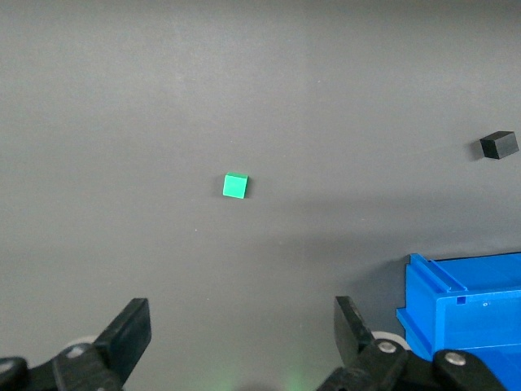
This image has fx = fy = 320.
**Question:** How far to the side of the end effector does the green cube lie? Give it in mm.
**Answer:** left 36

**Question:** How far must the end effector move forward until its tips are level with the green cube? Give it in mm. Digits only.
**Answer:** 381

